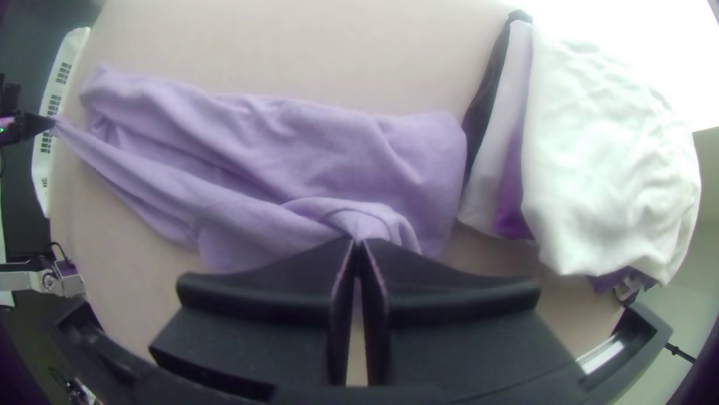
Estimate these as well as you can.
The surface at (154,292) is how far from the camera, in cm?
about 22.8 centimetres
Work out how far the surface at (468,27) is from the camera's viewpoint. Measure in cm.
about 20.7 centimetres
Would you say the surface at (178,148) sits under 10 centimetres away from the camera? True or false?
false
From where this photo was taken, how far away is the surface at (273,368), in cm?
about 2.9 centimetres
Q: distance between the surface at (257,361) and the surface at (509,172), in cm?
about 16.8 centimetres
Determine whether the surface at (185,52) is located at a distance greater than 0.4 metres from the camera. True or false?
false
